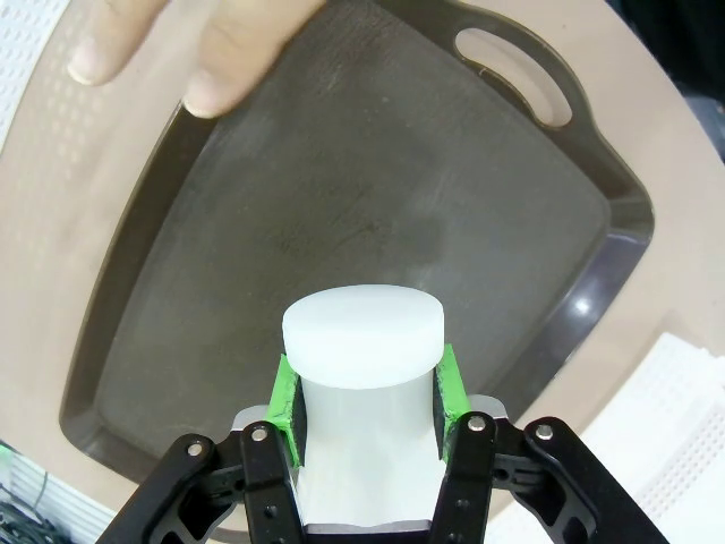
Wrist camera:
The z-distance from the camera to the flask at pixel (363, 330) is 12.0 cm.
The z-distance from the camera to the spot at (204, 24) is 19.1 cm.
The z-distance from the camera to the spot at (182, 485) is 8.3 cm.
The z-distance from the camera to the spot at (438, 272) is 25.3 cm.
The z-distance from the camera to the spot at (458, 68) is 21.2 cm.
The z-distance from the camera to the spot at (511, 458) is 9.4 cm.
